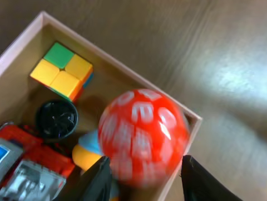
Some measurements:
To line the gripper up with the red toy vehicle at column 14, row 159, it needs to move 4.9 inches left.
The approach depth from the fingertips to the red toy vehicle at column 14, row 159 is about 2.2 inches.
